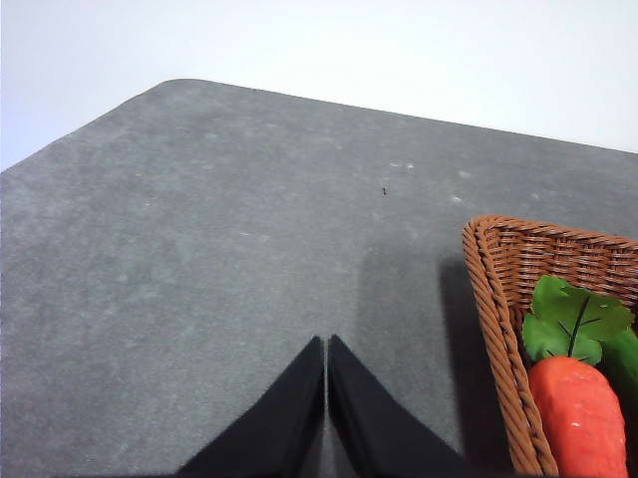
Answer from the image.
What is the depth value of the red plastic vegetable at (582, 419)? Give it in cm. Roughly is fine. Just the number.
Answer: 21
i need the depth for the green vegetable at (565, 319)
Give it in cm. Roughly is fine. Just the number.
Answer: 25
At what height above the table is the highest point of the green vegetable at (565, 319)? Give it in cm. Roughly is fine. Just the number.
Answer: 8
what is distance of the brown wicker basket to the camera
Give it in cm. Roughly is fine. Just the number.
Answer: 33
